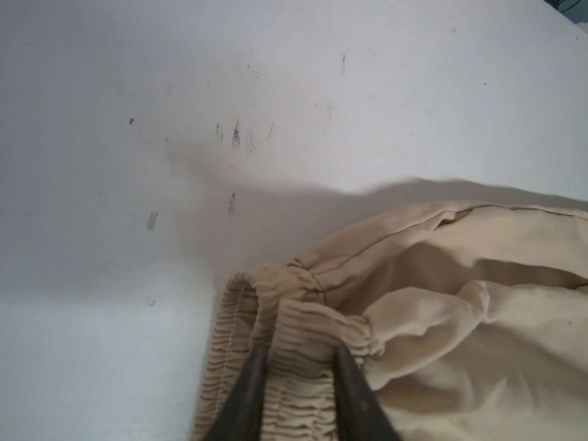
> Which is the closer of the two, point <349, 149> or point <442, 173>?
point <349, 149>
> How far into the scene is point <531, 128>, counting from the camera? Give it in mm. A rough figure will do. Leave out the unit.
228
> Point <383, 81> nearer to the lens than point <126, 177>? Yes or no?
No.
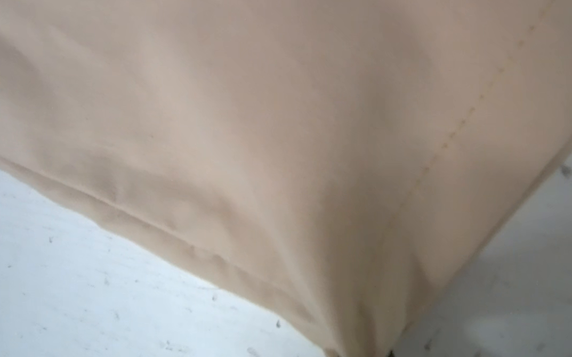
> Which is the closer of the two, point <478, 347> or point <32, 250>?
point <478, 347>
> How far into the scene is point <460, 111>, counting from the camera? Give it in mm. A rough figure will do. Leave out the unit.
82
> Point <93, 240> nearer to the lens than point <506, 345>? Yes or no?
No.
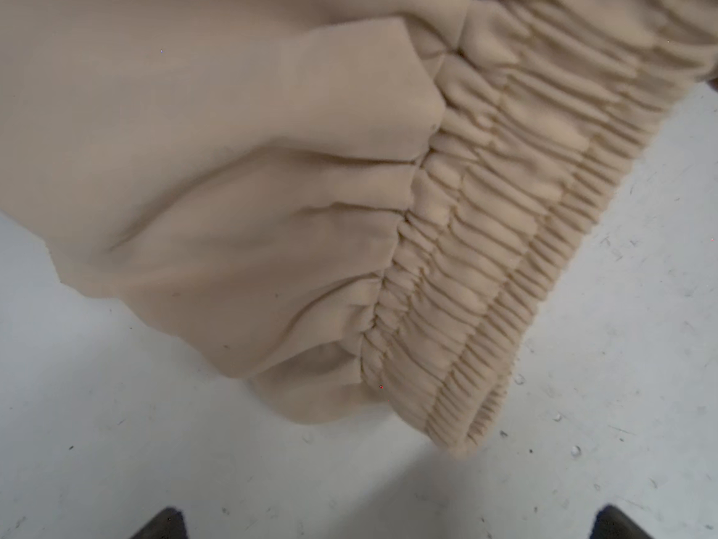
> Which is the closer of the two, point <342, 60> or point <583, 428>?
point <342, 60>
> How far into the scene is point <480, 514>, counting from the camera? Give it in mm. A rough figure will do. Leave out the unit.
138
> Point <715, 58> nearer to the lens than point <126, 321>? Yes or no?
Yes.
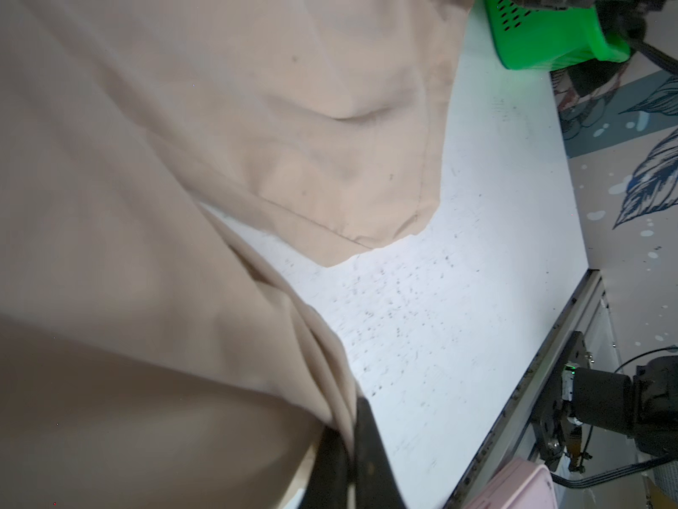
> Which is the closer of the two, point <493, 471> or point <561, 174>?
point <493, 471>
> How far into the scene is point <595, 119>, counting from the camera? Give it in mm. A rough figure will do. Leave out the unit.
498
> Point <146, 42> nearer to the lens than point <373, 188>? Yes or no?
Yes.
